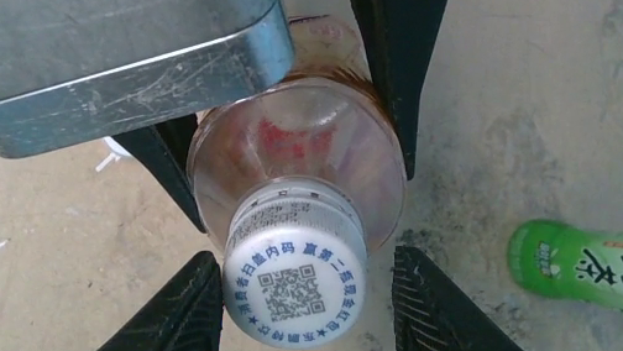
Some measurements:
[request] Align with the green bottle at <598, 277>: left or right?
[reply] The lateral correction needed for the green bottle at <598, 277> is to the right.
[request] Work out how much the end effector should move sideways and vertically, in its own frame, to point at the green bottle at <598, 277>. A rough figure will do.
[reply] To center the green bottle at <598, 277> on the tool axis, the gripper moves 0.22 m right and 0.20 m down.
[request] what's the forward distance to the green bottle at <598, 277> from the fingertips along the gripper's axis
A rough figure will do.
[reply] The gripper's remaining advance to be level with the green bottle at <598, 277> is 0.19 m.
